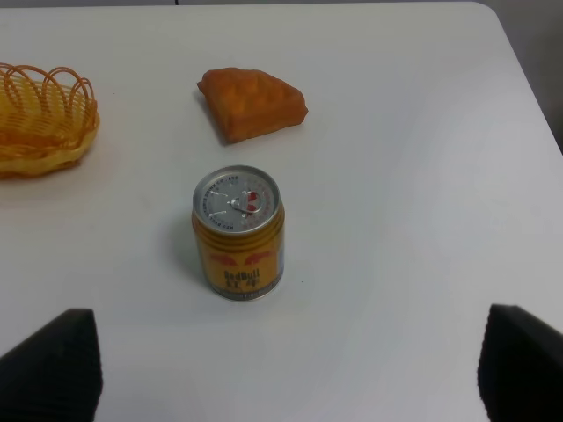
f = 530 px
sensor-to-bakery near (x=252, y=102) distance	503 mm
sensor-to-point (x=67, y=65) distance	582 mm
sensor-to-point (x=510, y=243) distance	446 mm
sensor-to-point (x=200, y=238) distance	361 mm
